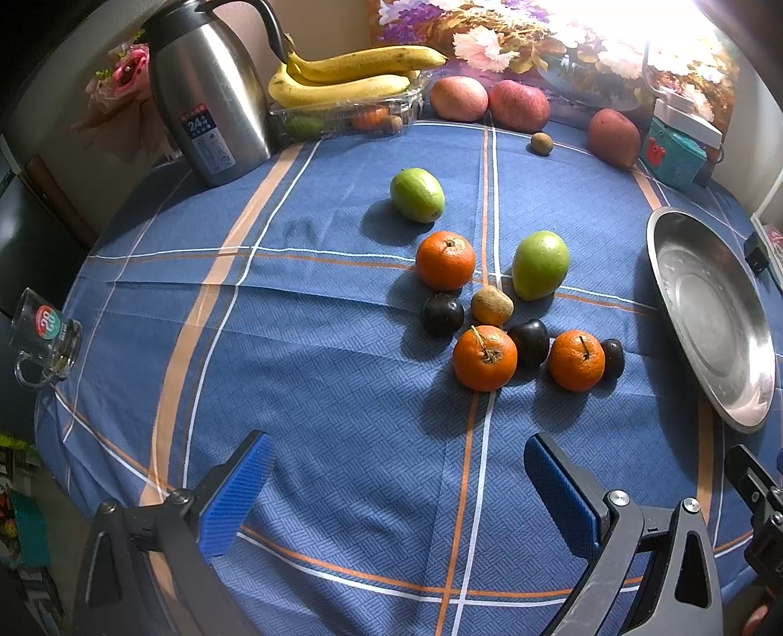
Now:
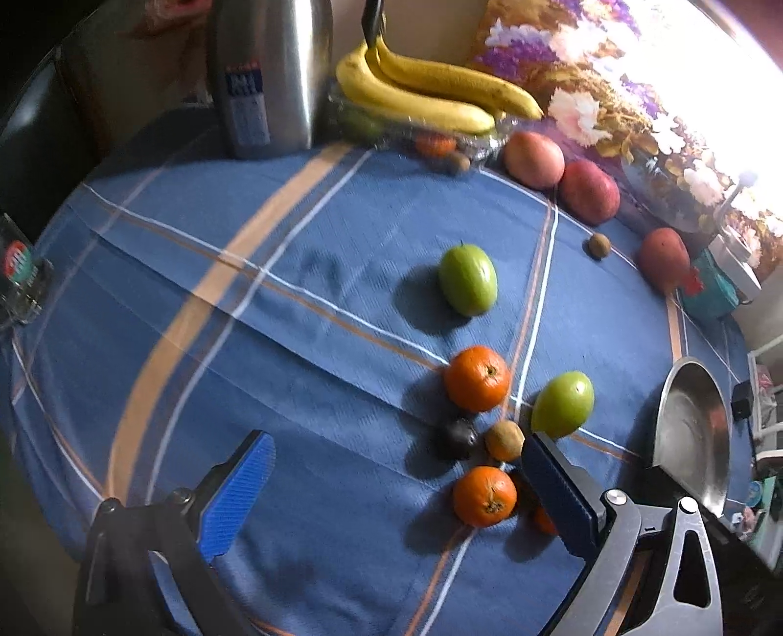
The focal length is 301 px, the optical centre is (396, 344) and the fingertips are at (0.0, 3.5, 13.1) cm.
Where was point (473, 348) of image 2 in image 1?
[432, 236]
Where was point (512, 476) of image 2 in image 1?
[508, 334]
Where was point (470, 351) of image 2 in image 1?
[428, 238]
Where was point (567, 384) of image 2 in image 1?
[533, 240]
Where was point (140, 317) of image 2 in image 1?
[163, 319]
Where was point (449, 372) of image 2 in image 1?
[417, 262]
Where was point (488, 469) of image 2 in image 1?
[477, 327]
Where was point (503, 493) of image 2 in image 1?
[497, 341]
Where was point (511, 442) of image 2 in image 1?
[492, 299]
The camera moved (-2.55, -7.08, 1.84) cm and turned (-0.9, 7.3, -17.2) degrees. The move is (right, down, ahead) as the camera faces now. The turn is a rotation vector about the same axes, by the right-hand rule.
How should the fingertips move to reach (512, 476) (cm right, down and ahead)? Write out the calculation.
Match in image 1: (508, 334)
Lens distortion: too large to triangulate
Depth by eye ≈ 15.9 cm
Right of the camera ≈ 7.0 cm
Down from the camera ≈ 7.9 cm
Offset = (right, down, depth) − fingertips = (7.0, 7.9, 15.9) − (0.0, 3.5, 13.1) = (7.0, 4.4, 2.8) cm
Between the fingers? no
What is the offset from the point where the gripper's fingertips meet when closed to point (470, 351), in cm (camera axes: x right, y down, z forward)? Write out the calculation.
Match in image 1: (428, 238)
Lens distortion: small
Corrected for the turn = (428, 238) rotated by (0.9, -7.3, 17.2) degrees = (421, 242)
Parallax in y = 242 − 351 = -109 px
Pixels from centre = 242 − 344 = -102 px
Depth = (focal length × move down − pixels from centre × move ahead) / parallax = (301 × (-7.08) − (-102) × 1.84) / (-109) = (-2131.08 − (-187.68)) / (-109) = -1943.4 / (-109) = 17.8 cm
Right of the camera = (x − centre x) × depth / focal length = (470 − 396) × 17.8 / 301 = 4.4 cm
Down from the camera = (y − centre y) × depth / focal length = (351 − 344) × 17.8 / 301 = 0.4 cm
Offset = (right, down, depth) − fingertips = (4.4, 0.4, 17.8) − (0.0, 3.5, 13.1) = (4.4, -3.1, 4.7) cm
Between the fingers? no
